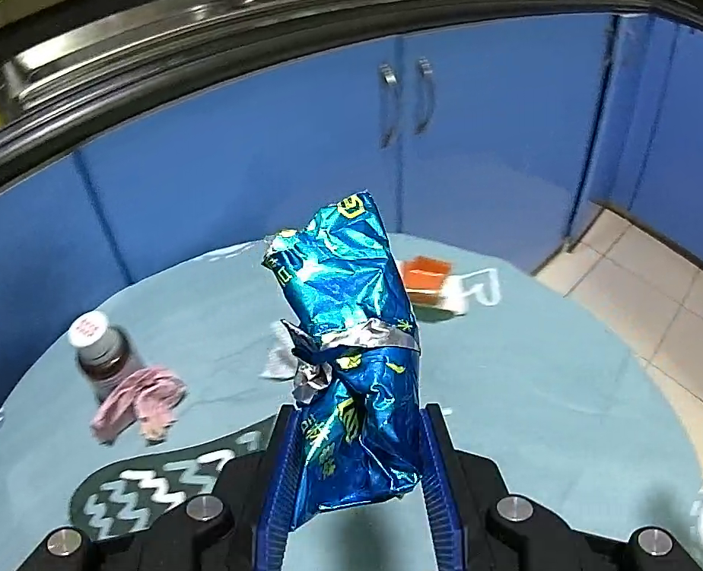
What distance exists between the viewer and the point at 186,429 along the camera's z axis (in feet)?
0.99

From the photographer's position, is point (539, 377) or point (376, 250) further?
point (539, 377)

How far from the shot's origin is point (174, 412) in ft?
1.02

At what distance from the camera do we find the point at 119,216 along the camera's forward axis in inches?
15.07

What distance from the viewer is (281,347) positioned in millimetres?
326

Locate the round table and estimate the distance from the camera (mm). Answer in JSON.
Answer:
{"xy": [552, 401], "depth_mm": 303}

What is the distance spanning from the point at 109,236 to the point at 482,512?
407 millimetres

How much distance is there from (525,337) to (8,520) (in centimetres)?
41.9

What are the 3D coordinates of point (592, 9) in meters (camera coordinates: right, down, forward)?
(0.489, -0.578, 0.753)

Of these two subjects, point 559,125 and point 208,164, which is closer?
point 208,164

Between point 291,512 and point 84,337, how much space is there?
24.3 cm

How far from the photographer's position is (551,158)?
95.1 cm

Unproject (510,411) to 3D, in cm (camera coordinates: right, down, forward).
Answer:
(10.9, 8.5, 30.0)

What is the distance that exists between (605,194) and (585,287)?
40.2 centimetres

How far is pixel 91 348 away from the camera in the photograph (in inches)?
10.75

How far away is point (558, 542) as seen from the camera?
64 mm

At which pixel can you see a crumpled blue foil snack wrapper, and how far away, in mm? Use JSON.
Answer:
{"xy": [351, 347], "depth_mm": 114}

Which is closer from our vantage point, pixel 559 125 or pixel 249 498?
pixel 249 498

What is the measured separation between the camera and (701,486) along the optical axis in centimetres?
23.7
